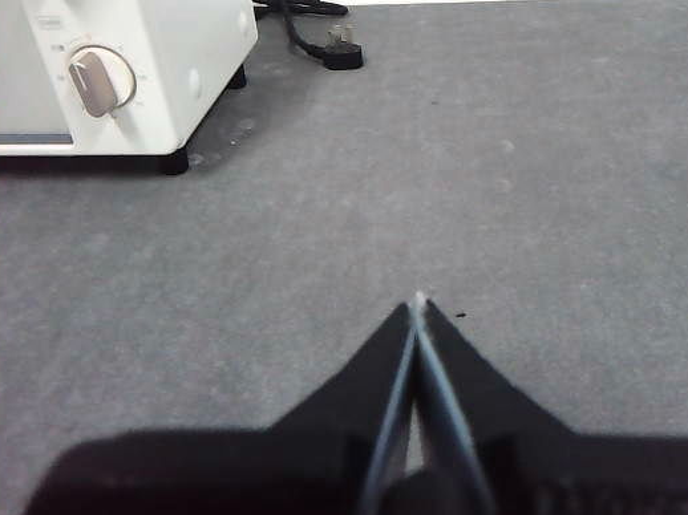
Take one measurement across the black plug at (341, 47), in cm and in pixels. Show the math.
Actual size ≈ 3.5 cm
Edges: (324, 47), (361, 47)
Size in pixels = 361 − 324 = 37 px
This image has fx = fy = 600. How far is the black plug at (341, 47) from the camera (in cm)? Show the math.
Distance from the camera = focal length × actual size ÷ size in pixels = 600 × 3.5 ÷ 37 = 56.8 cm
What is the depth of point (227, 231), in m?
0.349
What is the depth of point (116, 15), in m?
0.321
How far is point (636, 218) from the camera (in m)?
0.357
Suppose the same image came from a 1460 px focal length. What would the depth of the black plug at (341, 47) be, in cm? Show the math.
Distance from the camera = focal length × actual size ÷ size in pixels = 1460 × 3.5 ÷ 37 = 138.1 cm
